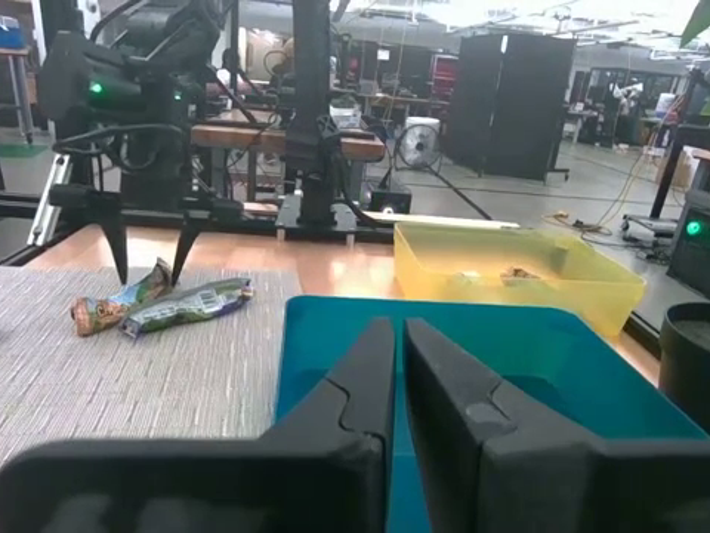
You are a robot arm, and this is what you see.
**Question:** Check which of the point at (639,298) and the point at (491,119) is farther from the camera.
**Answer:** point at (491,119)

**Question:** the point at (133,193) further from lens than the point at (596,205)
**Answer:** No

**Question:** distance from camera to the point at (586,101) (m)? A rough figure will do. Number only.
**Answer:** 4.4

